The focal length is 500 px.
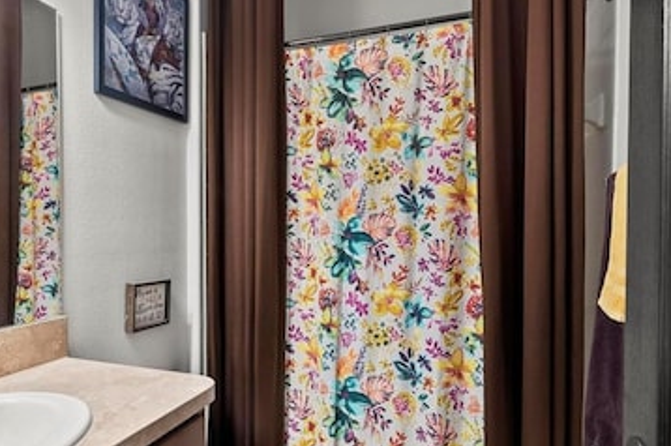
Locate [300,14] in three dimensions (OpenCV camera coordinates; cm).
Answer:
(-19, -102, 242)

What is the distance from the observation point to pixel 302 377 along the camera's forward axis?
1.90 m

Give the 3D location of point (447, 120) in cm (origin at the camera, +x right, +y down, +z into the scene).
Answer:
(36, -35, 178)

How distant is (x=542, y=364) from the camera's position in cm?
153

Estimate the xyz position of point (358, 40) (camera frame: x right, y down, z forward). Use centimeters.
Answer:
(7, -67, 183)

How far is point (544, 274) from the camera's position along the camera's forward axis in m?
1.52

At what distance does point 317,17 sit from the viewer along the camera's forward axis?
240 centimetres

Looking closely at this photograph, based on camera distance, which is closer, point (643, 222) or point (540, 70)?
point (643, 222)

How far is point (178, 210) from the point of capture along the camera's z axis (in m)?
1.82

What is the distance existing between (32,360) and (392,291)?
118 centimetres

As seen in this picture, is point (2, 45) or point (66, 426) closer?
point (66, 426)

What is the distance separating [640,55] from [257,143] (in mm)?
1273

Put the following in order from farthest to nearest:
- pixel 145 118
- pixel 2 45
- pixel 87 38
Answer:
1. pixel 145 118
2. pixel 87 38
3. pixel 2 45

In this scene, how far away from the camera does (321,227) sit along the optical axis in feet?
6.17

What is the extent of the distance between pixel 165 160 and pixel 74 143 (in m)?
0.44

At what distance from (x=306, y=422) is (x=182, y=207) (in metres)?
0.95

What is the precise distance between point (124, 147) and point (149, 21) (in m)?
0.45

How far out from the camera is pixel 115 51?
1430 millimetres

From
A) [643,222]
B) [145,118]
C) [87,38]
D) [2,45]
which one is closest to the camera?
[643,222]

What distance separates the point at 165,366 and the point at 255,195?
2.30 feet

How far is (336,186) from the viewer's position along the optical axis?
1875mm

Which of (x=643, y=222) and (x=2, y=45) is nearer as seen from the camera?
(x=643, y=222)

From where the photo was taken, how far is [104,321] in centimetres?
141
